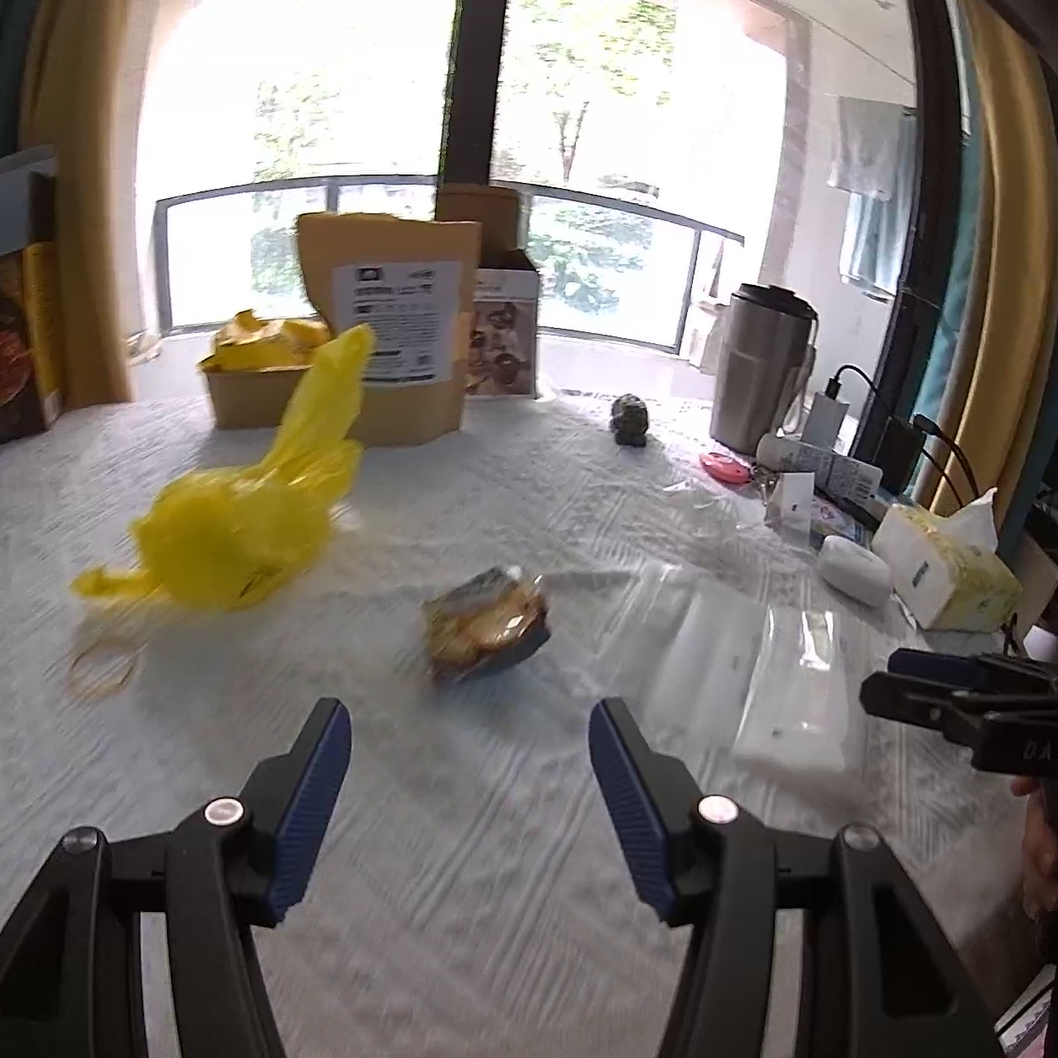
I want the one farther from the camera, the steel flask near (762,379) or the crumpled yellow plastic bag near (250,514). the steel flask
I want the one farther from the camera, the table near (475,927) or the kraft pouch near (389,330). the kraft pouch
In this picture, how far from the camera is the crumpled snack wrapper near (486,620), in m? 0.213 m
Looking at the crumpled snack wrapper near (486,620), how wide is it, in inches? 2.1 in
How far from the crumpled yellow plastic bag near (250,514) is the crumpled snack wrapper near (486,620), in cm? 10.8 cm
